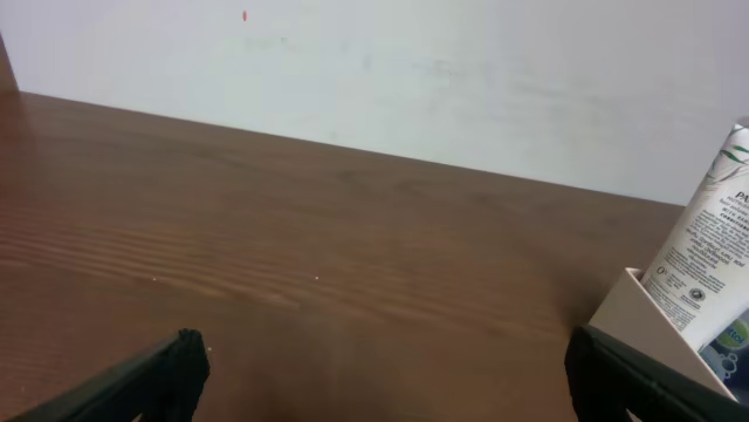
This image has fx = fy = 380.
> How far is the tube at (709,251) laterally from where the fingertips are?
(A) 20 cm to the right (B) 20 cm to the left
(A) 20 cm to the right
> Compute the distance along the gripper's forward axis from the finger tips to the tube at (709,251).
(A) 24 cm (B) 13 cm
(B) 13 cm
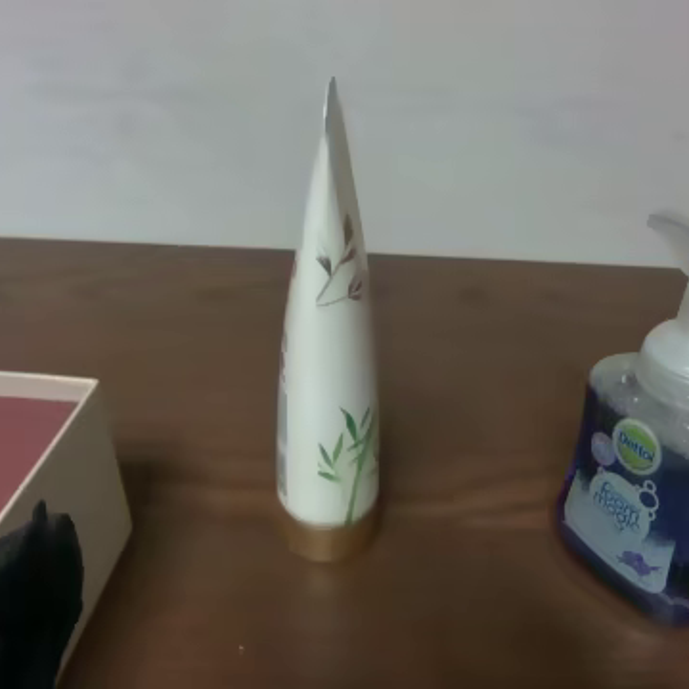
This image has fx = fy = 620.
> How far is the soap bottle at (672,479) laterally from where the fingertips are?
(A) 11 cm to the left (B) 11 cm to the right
(B) 11 cm to the right
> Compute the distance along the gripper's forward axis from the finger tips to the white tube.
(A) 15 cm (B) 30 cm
(A) 15 cm
